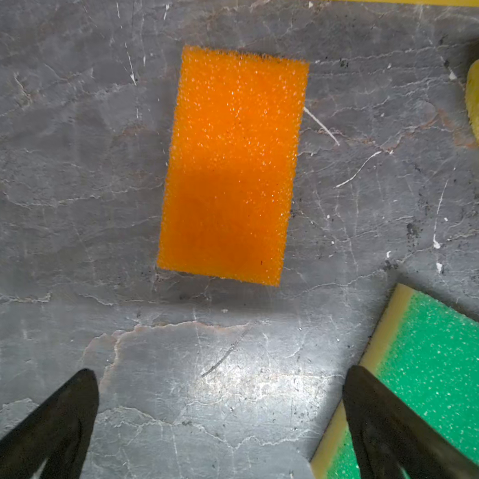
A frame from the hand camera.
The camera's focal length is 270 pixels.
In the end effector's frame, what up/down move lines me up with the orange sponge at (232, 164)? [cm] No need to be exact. Move 5 cm up.
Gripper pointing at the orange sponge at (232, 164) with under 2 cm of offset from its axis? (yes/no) no
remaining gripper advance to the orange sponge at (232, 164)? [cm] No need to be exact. About 8 cm, forward only.
